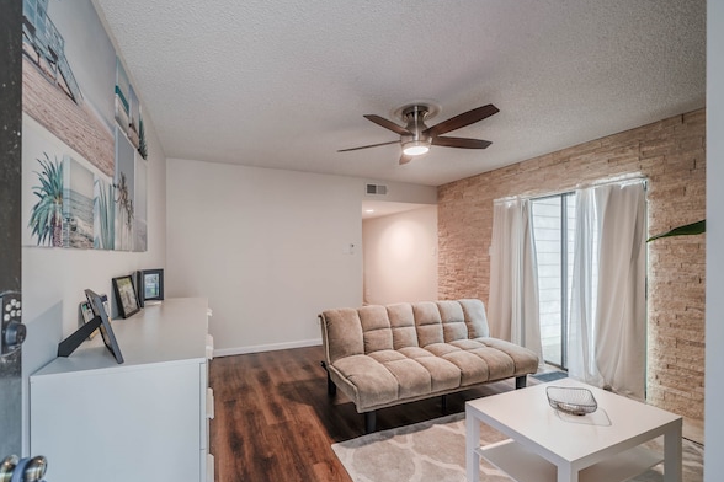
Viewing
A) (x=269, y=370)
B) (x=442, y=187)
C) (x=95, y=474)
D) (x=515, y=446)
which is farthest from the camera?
(x=442, y=187)

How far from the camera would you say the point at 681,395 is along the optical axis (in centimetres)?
271

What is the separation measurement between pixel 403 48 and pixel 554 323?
12.2ft

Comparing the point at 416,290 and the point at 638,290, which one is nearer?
the point at 638,290

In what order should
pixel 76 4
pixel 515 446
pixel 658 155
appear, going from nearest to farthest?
pixel 76 4, pixel 515 446, pixel 658 155

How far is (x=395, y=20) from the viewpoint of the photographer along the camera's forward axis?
1.67m

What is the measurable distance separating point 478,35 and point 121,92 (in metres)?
2.05

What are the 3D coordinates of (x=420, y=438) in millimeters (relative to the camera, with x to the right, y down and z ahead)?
(425, 1436, 2359)

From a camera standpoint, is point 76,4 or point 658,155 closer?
point 76,4

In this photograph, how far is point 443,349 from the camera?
10.0ft

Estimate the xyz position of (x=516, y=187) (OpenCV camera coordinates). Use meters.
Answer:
(2.00, -0.69, 4.26)

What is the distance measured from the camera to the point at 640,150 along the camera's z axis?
304 centimetres

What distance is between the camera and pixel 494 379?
2814 mm

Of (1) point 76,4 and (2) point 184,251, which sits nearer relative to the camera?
(1) point 76,4

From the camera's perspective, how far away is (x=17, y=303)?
66 cm

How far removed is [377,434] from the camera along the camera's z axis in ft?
7.89

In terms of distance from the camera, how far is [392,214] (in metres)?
6.87

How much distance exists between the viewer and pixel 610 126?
3.04 m

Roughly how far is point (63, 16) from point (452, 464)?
9.68ft

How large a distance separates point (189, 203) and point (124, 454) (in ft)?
11.7

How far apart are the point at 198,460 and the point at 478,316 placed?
307 centimetres

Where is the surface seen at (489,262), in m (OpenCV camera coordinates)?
(1.81, 0.31, 4.65)

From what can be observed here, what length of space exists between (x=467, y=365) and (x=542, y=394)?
2.14 ft
